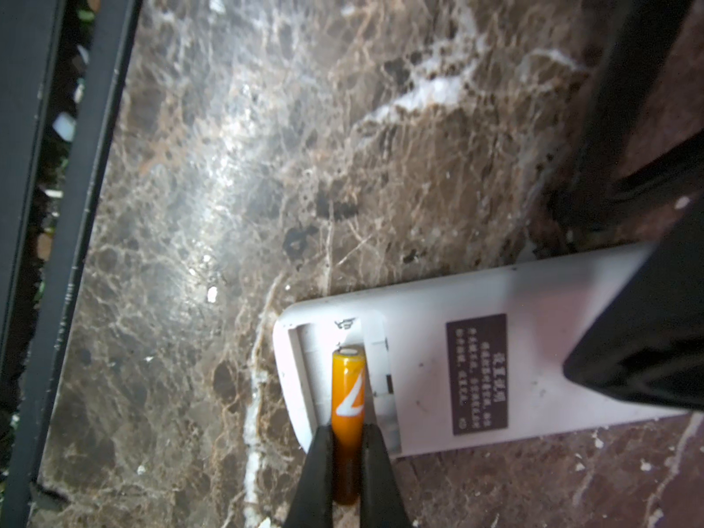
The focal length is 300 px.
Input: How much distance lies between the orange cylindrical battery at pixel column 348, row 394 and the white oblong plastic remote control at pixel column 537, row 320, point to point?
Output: 5.8 cm
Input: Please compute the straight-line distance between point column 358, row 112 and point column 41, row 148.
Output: 9.7 cm
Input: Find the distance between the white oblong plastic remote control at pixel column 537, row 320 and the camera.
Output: 8.6 cm
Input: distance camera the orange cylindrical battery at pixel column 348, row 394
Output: 8.5 cm
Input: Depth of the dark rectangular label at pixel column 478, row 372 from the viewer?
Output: 8.9 cm
